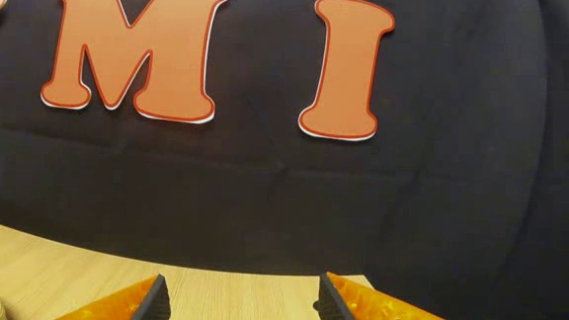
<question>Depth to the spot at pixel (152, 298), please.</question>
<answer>117 mm</answer>
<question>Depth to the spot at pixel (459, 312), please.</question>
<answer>751 mm</answer>
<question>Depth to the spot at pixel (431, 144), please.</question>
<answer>591 mm</answer>
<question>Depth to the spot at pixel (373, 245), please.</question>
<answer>650 mm</answer>
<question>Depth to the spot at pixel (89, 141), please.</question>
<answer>505 mm</answer>
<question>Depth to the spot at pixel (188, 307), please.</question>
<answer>509 mm</answer>
